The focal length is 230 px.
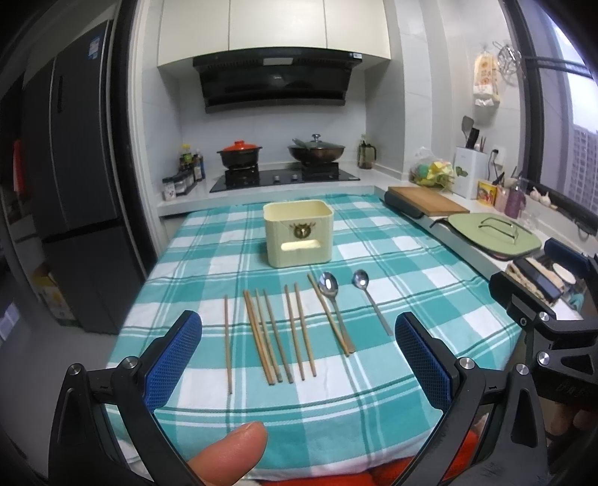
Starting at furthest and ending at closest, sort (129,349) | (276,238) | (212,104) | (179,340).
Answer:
(212,104), (276,238), (129,349), (179,340)

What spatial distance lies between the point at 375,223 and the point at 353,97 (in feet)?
3.571

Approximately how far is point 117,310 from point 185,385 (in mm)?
1208

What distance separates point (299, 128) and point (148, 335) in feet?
4.657

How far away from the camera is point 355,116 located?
1.371m

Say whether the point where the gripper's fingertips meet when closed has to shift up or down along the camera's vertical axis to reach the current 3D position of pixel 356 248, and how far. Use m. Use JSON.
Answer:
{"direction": "up", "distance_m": 0.033}

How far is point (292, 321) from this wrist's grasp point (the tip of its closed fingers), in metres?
0.285

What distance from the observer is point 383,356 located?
31.7cm

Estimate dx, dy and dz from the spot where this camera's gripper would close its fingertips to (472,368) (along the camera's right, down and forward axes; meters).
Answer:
(0.065, 0.010, -0.072)

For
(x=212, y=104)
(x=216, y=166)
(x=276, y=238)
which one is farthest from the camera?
(x=216, y=166)

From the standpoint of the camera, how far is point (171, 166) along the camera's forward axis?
1083 mm

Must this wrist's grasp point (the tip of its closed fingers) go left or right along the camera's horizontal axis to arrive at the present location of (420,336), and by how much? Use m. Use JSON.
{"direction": "right", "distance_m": 0.053}

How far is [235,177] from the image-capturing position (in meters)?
1.135

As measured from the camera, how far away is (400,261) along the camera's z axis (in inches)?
21.82

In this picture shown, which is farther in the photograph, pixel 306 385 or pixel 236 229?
pixel 236 229

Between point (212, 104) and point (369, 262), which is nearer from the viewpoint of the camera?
point (369, 262)

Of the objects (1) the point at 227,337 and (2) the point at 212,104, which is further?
(2) the point at 212,104

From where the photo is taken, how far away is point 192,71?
3.205ft

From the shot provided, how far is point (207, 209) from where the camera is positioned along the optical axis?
3.100 feet

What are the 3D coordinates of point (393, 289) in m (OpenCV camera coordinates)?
(0.208, 0.091, 0.461)

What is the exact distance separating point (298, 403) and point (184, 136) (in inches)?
60.76

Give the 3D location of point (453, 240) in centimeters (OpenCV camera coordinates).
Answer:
(45.0, -1.9, 55.4)

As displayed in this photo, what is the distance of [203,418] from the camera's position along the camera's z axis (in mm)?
226

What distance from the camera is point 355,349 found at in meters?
0.336

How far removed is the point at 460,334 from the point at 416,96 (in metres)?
1.171

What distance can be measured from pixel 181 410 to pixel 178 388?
0.040 metres

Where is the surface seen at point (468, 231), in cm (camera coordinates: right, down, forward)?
(48.5, -4.4, 52.1)
